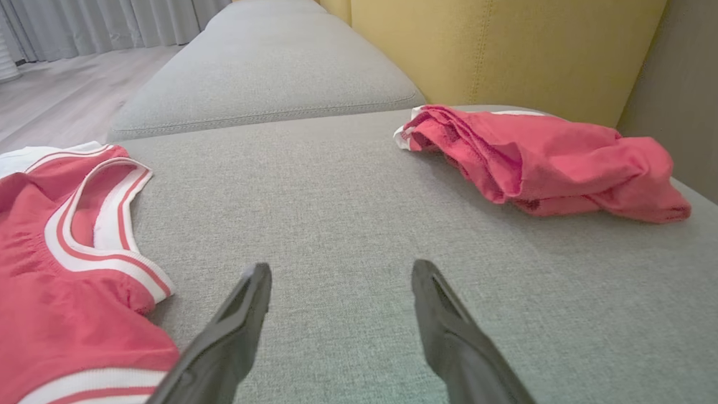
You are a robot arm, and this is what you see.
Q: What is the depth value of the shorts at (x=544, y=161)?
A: Its depth is about 8.2 in.
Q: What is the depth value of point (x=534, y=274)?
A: Its depth is about 7.8 in.
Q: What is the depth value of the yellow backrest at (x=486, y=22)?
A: Its depth is about 21.0 in.
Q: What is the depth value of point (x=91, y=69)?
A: Its depth is about 100.9 in.
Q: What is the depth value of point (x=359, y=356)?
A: Its depth is about 6.1 in.
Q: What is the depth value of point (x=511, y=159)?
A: Its depth is about 8.7 in.
